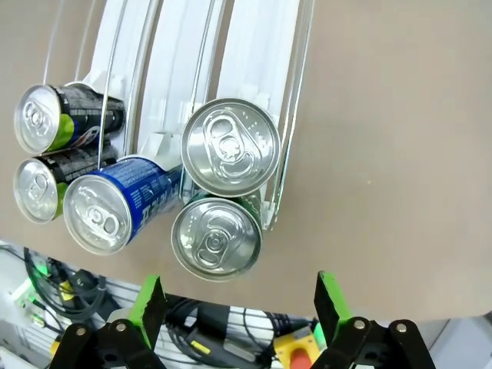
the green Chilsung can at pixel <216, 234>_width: 0.05 m
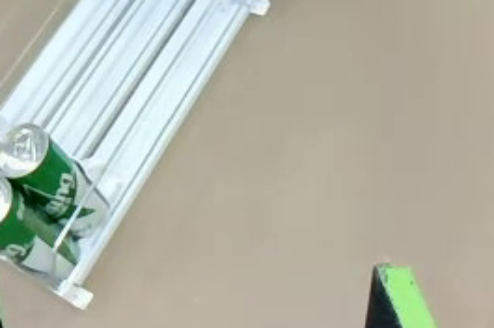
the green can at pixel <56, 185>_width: 0.05 m
